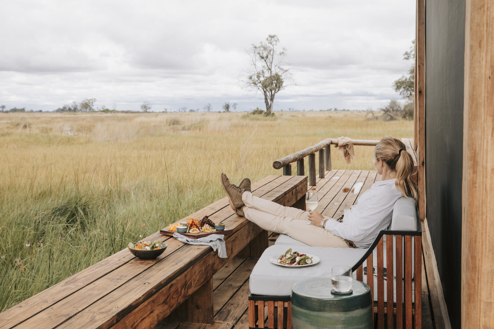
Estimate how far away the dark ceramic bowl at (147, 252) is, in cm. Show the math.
Edges: (129, 250), (167, 245)
Physical size ≈ 17.4 cm
Apparent size = √((167 − 129)² + (250 − 245)²) = 38 px
Focal length ≈ 390 px
Distance = focal length × physical size / apparent size = 390 × 17.4 / 38 = 178.6 cm
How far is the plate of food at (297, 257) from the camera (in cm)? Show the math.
Edges: (273, 255), (316, 263)
Physical size ≈ 21.7 cm
Apparent size = √((316 − 273)² + (263 − 255)²) = 44 px
Distance = focal length × physical size / apparent size = 390 × 21.7 / 44 = 192.3 cm
